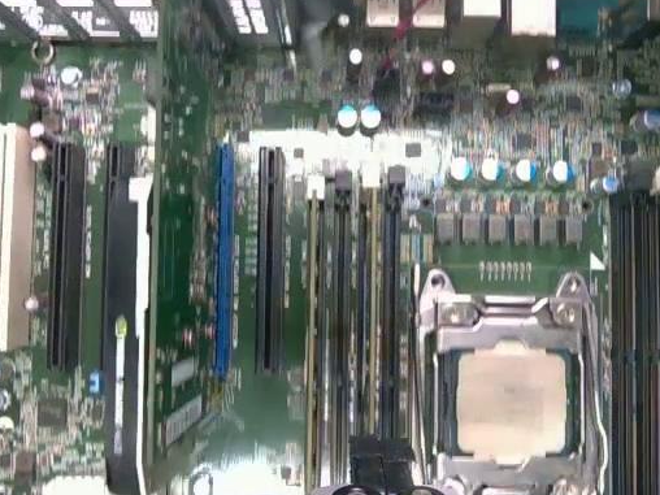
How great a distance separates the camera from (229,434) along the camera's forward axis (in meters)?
0.205

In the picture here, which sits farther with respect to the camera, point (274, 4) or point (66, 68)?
point (66, 68)

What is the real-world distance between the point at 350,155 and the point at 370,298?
0.059 metres

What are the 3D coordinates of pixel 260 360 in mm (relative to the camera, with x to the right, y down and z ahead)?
(-27, 45, 203)

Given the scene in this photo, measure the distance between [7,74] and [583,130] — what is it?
0.789ft

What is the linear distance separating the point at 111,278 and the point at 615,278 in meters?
0.189

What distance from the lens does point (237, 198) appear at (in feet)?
0.695

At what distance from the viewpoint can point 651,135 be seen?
0.212 meters

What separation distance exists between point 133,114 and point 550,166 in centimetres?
17.3

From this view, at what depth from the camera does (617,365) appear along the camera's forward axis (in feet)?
0.667

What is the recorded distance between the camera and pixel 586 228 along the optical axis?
0.687 feet

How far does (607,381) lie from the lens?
20.4 centimetres

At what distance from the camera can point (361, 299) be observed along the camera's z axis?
207mm

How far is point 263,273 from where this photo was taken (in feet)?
0.681

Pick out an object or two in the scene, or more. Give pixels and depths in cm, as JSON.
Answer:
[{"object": "motherboard", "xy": [191, 373], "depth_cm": 16.8}, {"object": "black expansion card", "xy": [129, 334], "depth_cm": 14.0}, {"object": "processor", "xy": [512, 394], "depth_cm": 19.8}]

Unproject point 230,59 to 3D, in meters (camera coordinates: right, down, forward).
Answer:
(-0.041, -0.078, 0.217)

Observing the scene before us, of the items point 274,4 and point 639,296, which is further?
point 639,296
